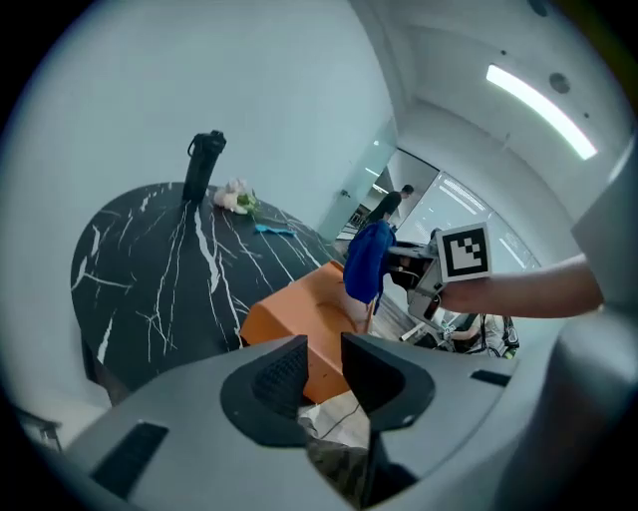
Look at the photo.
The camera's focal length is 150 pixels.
camera range to the spot at pixel x=306, y=280: 25.5cm
the spot at pixel x=306, y=280 to the spot at pixel x=427, y=369 straight line: 22.1cm
true distance the spot at pixel x=222, y=307 to the black bottle located at x=204, y=165: 40.9cm
measured depth of the spot at pixel x=222, y=307: 19.7cm
which farther the black bottle located at x=204, y=165 or the spot at pixel x=402, y=345: the black bottle located at x=204, y=165
spatial distance the spot at pixel x=402, y=345 to the spot at pixel x=334, y=388: 13.0cm
